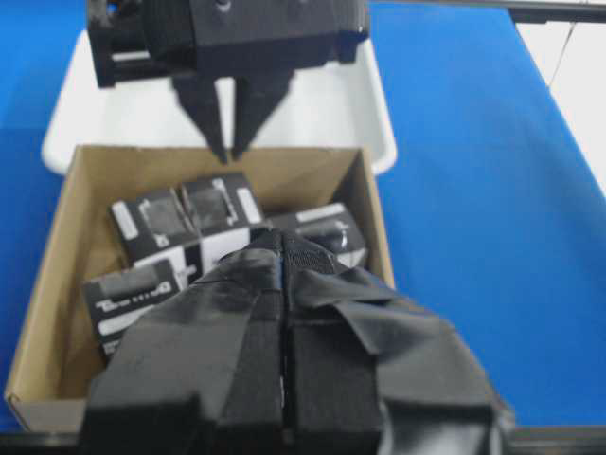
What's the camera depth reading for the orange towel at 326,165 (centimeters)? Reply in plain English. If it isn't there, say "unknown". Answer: unknown
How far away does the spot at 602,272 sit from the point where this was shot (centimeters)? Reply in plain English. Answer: Measured from the camera, the spot at 602,272 is 44.3 cm away.
